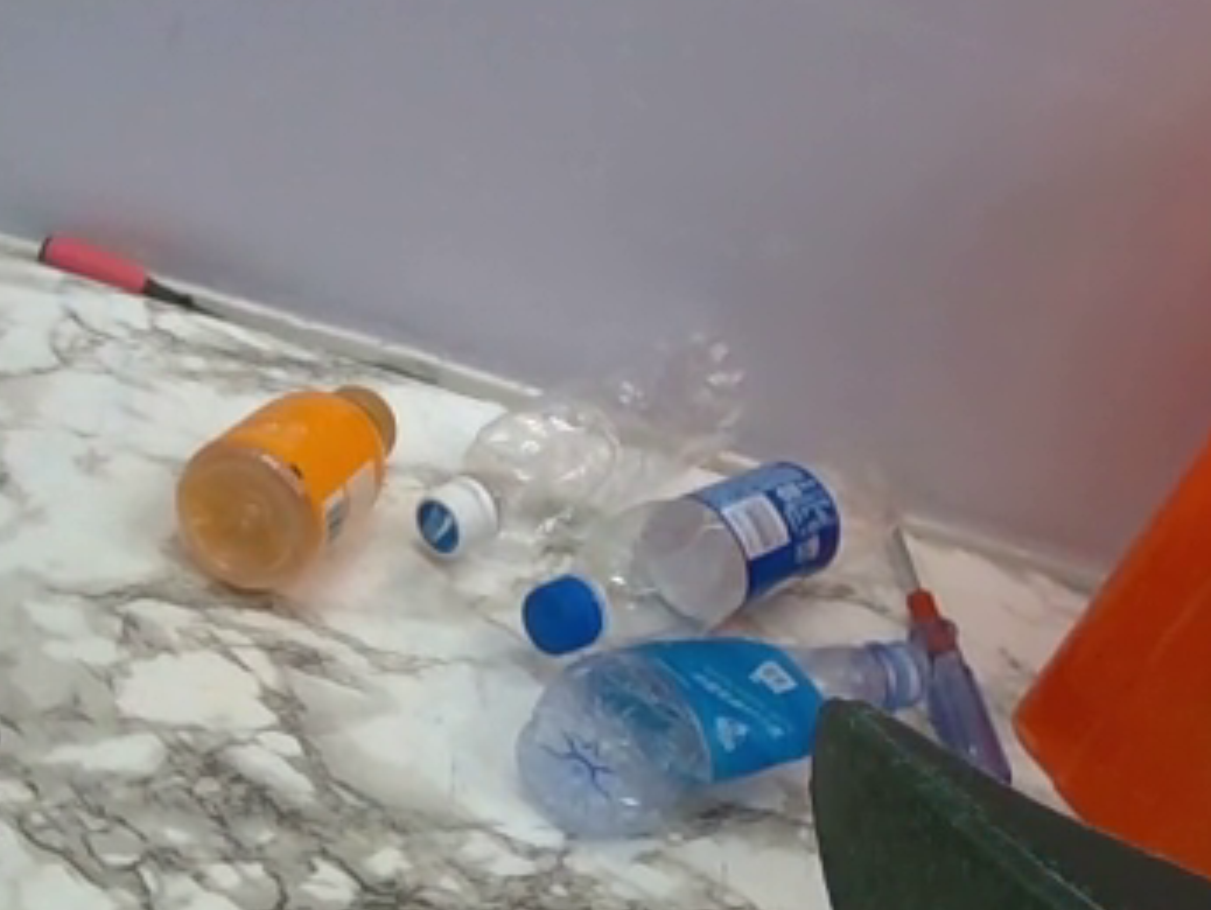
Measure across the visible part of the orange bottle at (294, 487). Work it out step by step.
Real size ≈ 5.8 cm
Edges: (239, 424), (339, 537)
Apparent size = √((339 − 239)² + (537 − 424)²) = 151 px
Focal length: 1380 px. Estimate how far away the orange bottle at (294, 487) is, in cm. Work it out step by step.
Distance = focal length × real size ÷ apparent size = 1380 × 5.8 ÷ 151 = 53.0 cm
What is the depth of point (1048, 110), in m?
0.63
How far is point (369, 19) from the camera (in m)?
0.63
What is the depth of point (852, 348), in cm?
71.5
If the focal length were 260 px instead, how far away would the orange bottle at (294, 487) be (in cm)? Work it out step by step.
Distance = focal length × real size ÷ apparent size = 260 × 5.8 ÷ 151 = 10.0 cm
